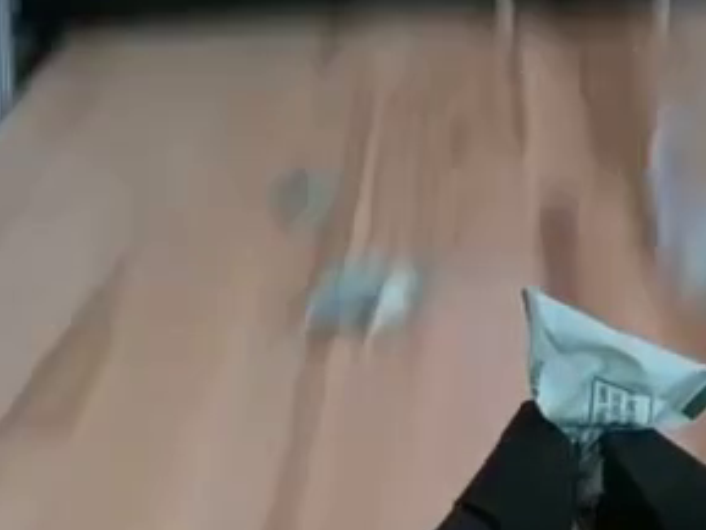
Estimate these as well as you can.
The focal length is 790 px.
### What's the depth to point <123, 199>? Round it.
Close to 44 cm.

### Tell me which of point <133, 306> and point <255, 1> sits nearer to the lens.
Point <133, 306> is closest.

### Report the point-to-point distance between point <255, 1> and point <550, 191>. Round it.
It's about 30 cm.

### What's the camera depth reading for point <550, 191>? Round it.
Roughly 38 cm from the viewpoint.

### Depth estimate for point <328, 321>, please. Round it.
It's about 34 cm away.

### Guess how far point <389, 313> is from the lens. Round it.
Its depth is about 34 cm.

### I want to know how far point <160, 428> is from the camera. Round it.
32 cm or so.

